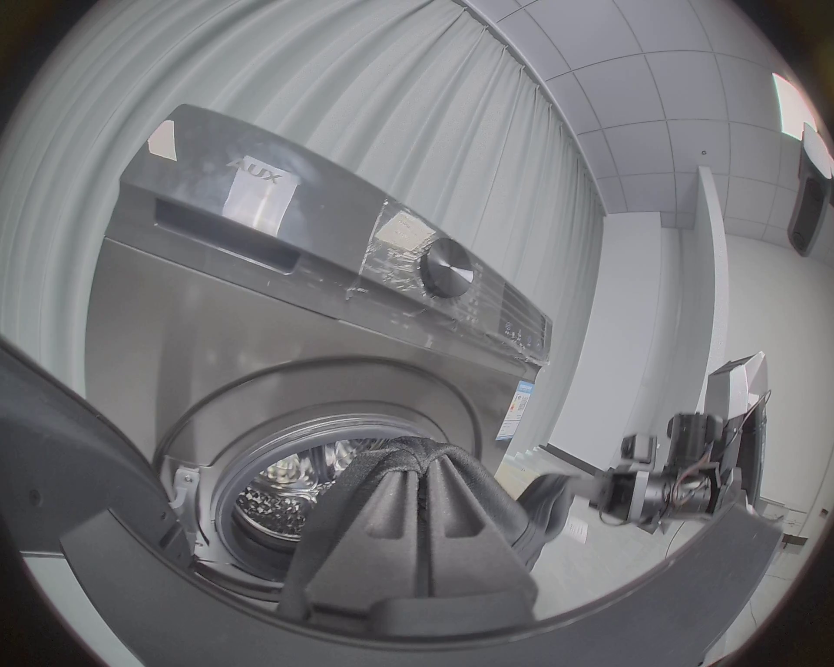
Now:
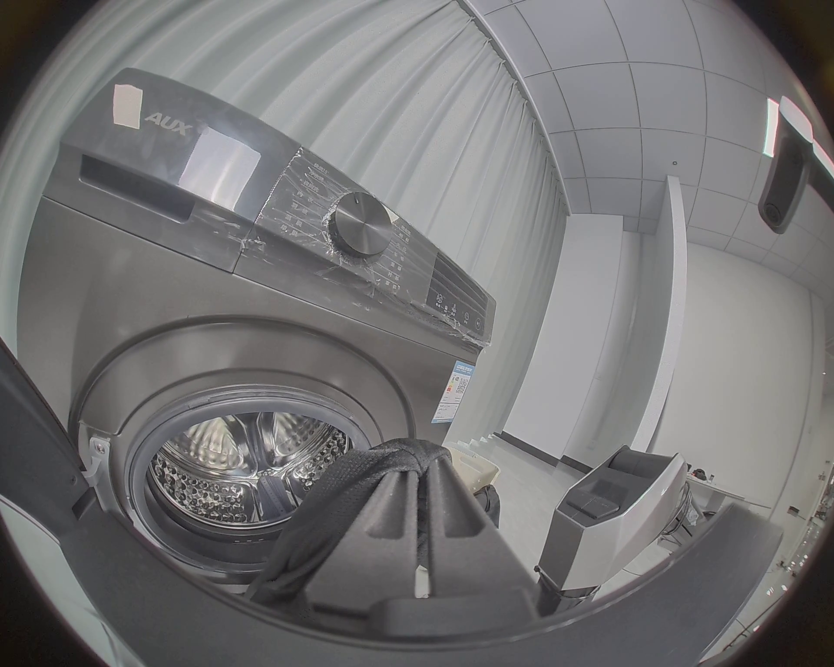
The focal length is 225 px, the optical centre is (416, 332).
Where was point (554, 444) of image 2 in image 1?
[601, 457]
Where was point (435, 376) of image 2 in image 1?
[501, 397]
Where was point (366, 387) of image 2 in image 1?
[444, 411]
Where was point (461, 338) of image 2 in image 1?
[525, 360]
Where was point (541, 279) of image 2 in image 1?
[583, 285]
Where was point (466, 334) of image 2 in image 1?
[529, 355]
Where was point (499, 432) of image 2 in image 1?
[545, 444]
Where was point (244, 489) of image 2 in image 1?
[303, 501]
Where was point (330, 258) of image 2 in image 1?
[423, 301]
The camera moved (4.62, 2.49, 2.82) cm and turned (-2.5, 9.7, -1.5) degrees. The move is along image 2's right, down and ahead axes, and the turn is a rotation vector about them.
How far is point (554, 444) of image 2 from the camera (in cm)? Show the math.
Same point in image 1: (601, 457)
Lens distortion: too large to triangulate
Depth by eye ≈ 196.1 cm
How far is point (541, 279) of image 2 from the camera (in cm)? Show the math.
Same point in image 1: (583, 285)
Lens distortion: too large to triangulate
Depth by eye ≈ 204.8 cm
